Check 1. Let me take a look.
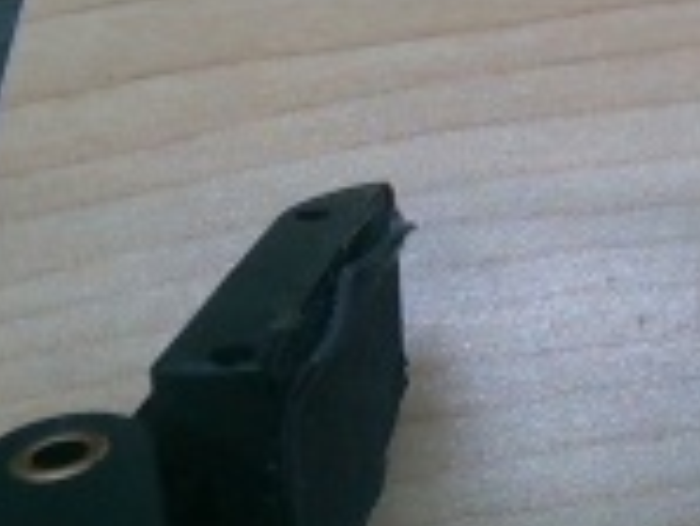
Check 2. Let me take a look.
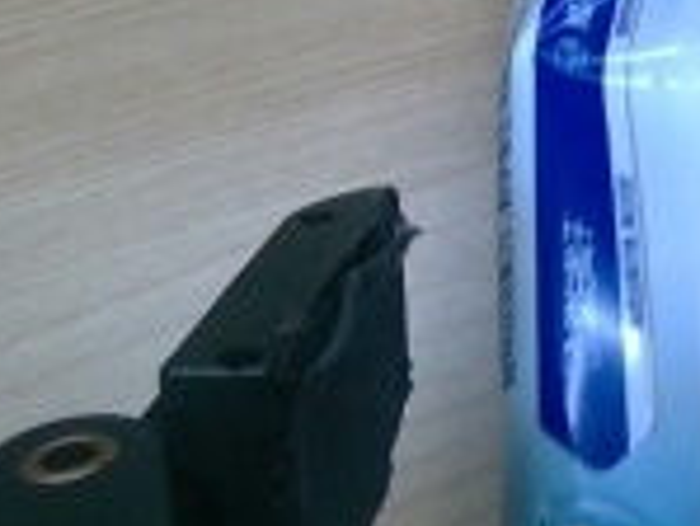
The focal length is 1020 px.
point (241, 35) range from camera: 19.1cm
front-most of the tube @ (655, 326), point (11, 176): the tube @ (655, 326)
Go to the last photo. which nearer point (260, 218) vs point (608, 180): point (608, 180)
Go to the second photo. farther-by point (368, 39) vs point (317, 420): 10.7cm
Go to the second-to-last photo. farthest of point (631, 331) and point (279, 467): point (631, 331)
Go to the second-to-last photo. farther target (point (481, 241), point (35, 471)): point (481, 241)
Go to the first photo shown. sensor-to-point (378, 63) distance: 13.1cm
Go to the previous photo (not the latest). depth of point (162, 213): 12.7cm
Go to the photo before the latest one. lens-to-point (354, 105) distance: 12.9cm
